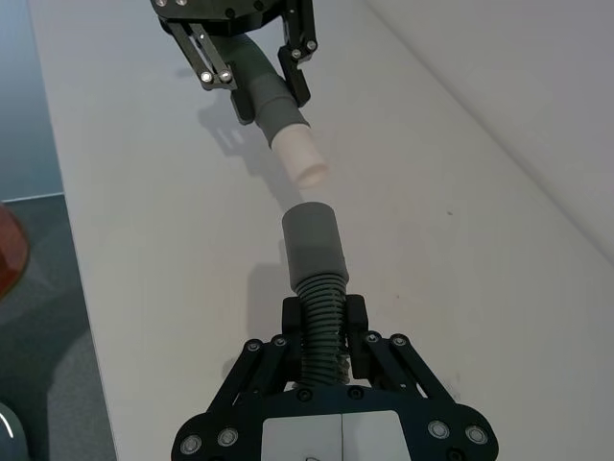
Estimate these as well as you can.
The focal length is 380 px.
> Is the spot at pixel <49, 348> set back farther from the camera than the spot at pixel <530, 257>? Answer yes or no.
yes
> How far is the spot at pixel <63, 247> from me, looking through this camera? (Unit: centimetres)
It's about 91.0 centimetres away.
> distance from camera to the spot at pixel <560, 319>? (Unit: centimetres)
Around 30.9 centimetres.
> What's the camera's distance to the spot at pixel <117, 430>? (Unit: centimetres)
Maybe 17.8 centimetres.
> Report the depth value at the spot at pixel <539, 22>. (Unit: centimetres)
39.4 centimetres, roughly.
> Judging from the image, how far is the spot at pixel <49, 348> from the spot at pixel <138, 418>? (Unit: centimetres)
Just about 78.4 centimetres.
